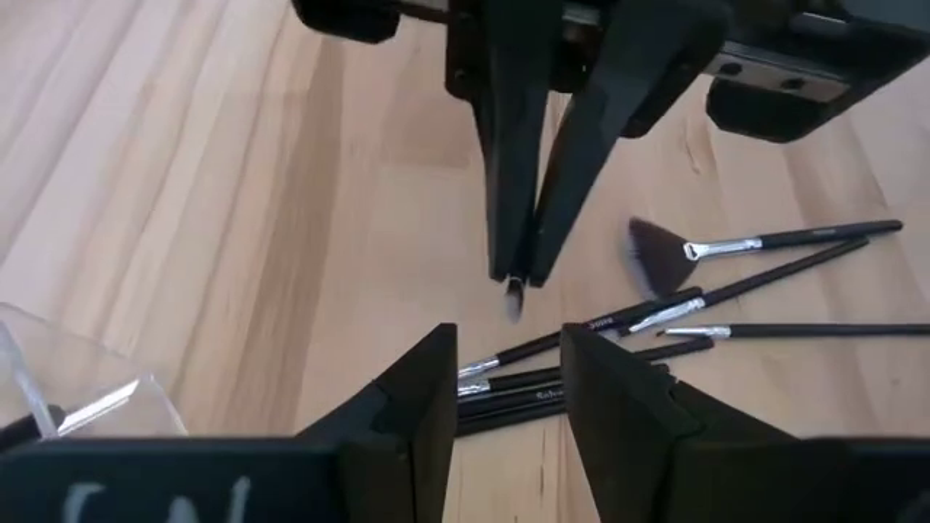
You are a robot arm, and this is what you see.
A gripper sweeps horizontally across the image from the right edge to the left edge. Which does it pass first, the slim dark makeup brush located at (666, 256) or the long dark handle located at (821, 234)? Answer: the long dark handle
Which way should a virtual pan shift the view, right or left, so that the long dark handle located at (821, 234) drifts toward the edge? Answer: left
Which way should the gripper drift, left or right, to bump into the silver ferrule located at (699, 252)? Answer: right
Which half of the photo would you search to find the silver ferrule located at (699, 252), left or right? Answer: right
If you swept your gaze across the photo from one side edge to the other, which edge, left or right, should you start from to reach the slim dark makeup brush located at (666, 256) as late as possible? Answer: left
